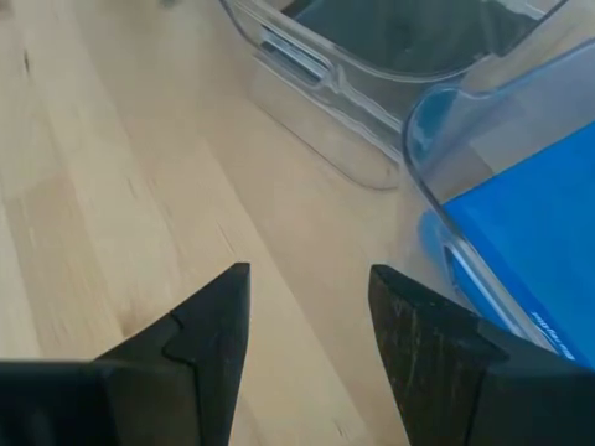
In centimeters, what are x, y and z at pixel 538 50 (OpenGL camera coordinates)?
(16.6, 12.0, -28.6)

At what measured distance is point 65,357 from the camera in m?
0.218

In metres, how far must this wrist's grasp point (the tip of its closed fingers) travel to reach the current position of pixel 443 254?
0.122

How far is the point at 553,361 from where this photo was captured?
0.062m

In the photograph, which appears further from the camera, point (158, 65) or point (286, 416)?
point (158, 65)

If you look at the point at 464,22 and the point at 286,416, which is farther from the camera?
the point at 464,22

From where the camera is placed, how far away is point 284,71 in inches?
11.37

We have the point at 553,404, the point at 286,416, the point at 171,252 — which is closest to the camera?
the point at 553,404

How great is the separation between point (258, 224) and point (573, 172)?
0.167 metres

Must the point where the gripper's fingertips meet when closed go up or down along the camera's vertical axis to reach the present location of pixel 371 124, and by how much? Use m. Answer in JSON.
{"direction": "up", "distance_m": 0.082}

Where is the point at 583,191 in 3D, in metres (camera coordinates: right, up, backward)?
(0.137, 0.015, -0.201)

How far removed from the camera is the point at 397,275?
0.328ft

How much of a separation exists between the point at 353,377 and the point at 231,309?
14.3 centimetres

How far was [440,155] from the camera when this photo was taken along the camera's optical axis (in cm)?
25.3

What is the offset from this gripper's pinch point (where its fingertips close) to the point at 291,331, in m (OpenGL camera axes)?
(-0.007, -0.040, -0.107)

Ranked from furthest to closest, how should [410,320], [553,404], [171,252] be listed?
[171,252] → [410,320] → [553,404]

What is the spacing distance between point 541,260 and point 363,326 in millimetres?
89

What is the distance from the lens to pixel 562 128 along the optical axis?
0.844 ft

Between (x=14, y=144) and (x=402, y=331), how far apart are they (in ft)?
1.040

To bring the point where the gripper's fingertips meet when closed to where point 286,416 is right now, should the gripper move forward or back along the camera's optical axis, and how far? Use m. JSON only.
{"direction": "forward", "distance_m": 0.090}

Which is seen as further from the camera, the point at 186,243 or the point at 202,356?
the point at 186,243

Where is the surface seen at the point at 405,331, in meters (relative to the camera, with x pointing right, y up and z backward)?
(0.022, -0.022, -0.084)

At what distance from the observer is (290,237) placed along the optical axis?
0.240m

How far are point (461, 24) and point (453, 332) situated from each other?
272 mm

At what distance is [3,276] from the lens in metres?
0.240

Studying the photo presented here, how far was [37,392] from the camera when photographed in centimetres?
3.3

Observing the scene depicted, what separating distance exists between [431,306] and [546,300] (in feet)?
0.413
